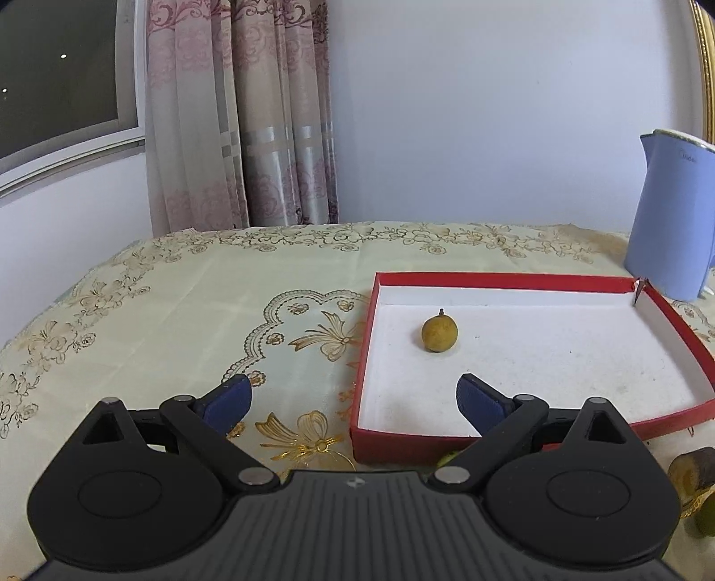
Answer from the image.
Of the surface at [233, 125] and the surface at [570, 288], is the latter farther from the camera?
No.
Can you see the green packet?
No.
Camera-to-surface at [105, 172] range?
650 mm.
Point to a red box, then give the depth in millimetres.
[501, 279], 314 mm
